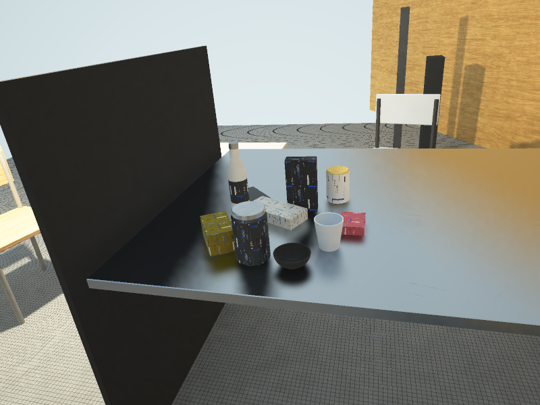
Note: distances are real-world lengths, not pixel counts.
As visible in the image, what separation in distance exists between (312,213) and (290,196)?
8.7 cm

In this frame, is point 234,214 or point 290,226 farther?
point 290,226

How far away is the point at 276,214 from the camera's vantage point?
1.138 meters

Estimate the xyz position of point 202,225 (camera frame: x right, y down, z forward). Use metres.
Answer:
(-0.186, 0.064, 1.063)

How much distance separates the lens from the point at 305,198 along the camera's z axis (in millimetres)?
1201

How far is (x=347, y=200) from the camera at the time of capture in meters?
1.251

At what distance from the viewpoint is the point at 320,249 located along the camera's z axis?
3.321 feet

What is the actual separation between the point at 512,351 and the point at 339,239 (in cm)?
121.6

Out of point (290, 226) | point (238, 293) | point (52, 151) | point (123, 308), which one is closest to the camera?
point (238, 293)

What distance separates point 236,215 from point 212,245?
0.469 feet

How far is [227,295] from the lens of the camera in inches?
34.57

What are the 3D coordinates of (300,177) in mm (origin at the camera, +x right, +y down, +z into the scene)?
(92, -75, 1176)

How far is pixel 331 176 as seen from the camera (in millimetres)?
1212

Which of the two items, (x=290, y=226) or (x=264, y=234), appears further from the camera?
(x=290, y=226)

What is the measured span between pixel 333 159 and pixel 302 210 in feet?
1.881

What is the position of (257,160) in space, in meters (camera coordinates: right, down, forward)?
(-0.056, -0.190, 1.727)

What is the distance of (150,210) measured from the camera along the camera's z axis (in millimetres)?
1352

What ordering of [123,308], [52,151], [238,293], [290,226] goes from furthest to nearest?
[123,308], [290,226], [52,151], [238,293]

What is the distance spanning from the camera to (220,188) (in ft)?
4.771

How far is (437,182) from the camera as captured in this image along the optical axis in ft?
4.419

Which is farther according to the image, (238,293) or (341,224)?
(341,224)

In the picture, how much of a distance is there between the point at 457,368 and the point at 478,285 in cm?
97.2

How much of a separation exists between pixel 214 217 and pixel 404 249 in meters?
0.518
